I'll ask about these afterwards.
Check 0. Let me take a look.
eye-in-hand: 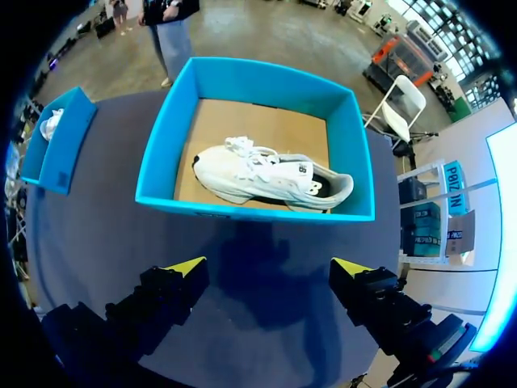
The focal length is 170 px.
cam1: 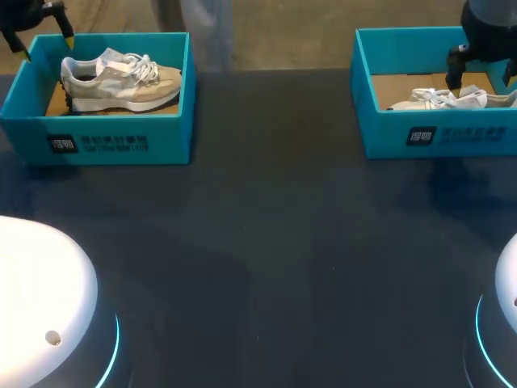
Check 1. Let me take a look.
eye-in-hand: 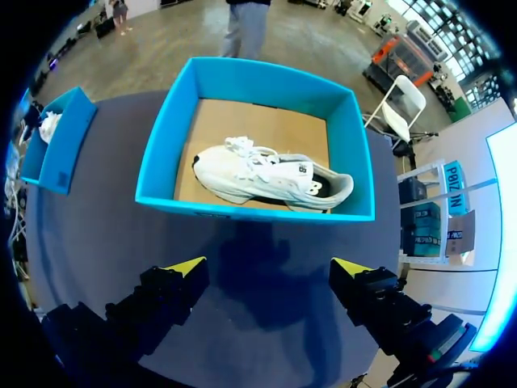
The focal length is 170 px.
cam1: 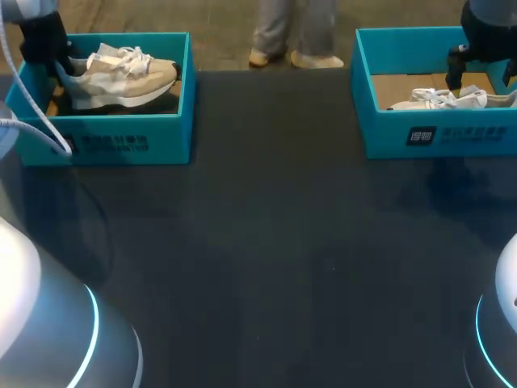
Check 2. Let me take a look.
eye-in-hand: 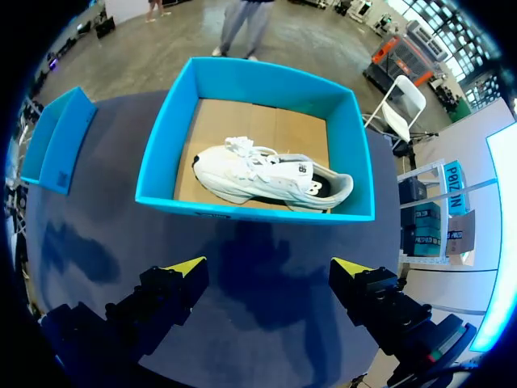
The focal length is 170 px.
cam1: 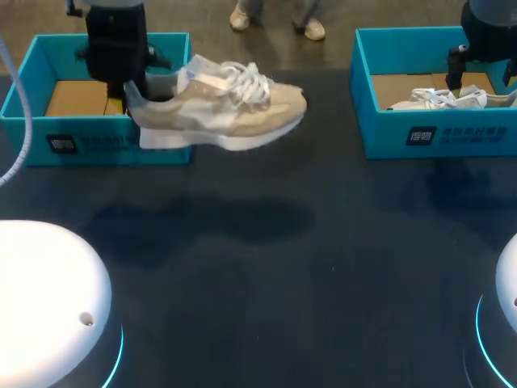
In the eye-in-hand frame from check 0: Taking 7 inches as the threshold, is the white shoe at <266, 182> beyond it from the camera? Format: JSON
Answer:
{"value": true}
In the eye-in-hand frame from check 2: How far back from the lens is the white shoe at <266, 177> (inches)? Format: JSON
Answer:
{"value_in": 10.2}
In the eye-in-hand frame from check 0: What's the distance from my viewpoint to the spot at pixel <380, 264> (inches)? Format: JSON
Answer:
{"value_in": 16.1}
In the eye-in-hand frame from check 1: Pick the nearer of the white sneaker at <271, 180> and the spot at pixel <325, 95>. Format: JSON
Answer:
{"value": "white sneaker at <271, 180>"}
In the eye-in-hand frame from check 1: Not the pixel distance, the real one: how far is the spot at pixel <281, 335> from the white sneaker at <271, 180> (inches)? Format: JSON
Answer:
{"value_in": 14.0}
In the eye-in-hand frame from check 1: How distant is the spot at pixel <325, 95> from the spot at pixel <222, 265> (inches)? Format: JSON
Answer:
{"value_in": 17.5}
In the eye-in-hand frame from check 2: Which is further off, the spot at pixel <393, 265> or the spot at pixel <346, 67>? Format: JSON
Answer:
{"value": "spot at pixel <346, 67>"}
